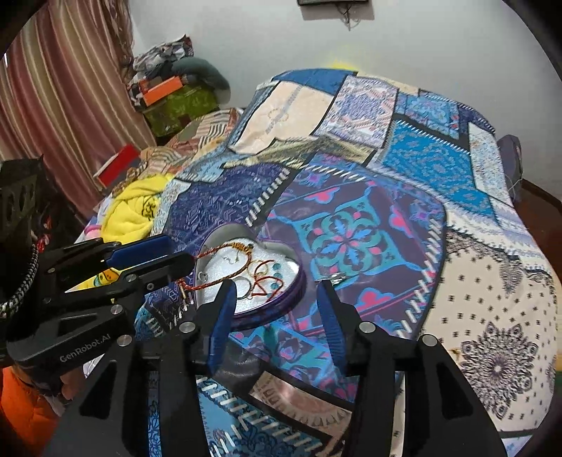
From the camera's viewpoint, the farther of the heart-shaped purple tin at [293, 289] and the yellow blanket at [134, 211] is the yellow blanket.
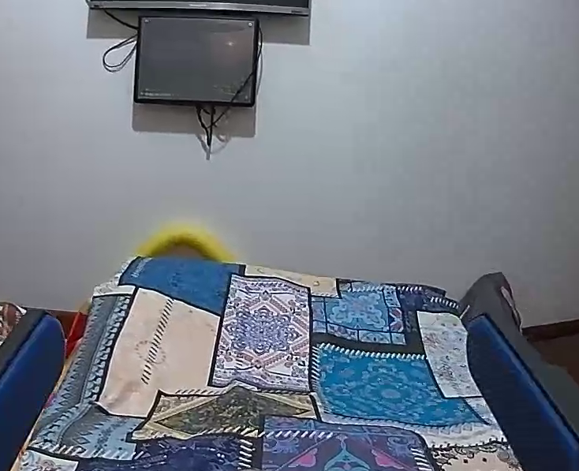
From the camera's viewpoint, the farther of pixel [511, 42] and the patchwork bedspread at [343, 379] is pixel [511, 42].
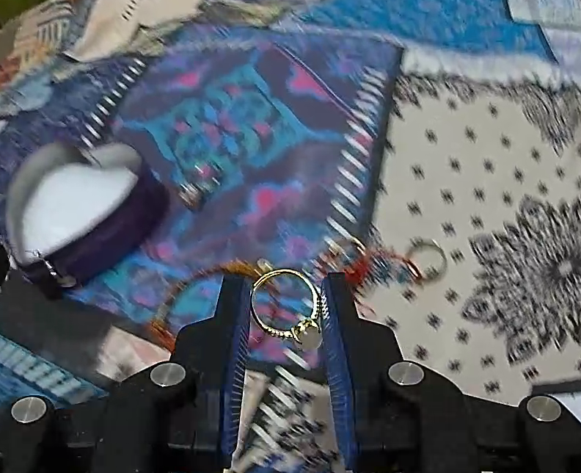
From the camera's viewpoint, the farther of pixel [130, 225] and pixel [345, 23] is pixel [345, 23].
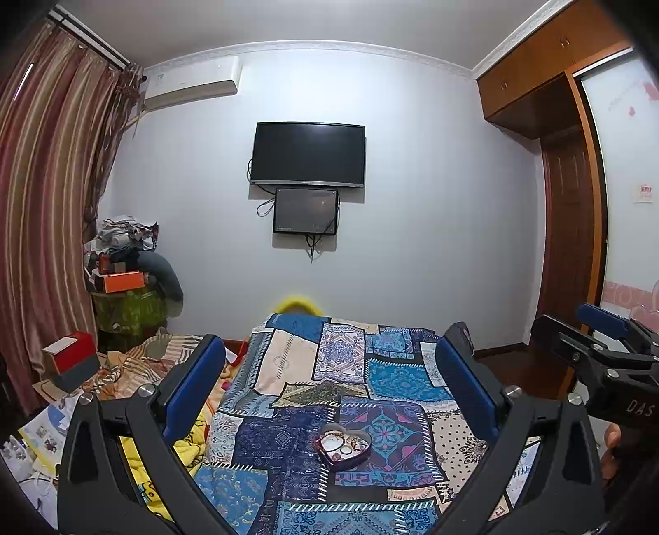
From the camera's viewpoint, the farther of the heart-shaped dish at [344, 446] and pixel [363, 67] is pixel [363, 67].
